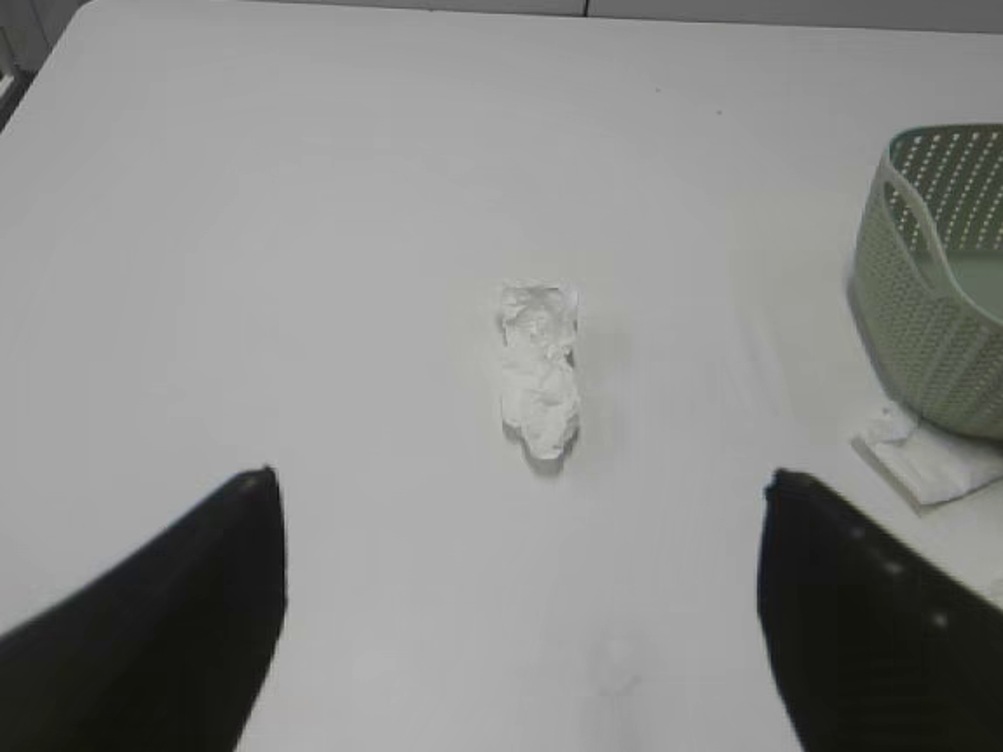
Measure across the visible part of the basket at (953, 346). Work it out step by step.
True size ~ 16.4 cm
Opposite edges: (956, 126), (956, 431)
Size in the image = 431 - 126 = 305 px
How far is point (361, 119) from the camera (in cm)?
59.2
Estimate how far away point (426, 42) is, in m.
0.666
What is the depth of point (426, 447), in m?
0.415
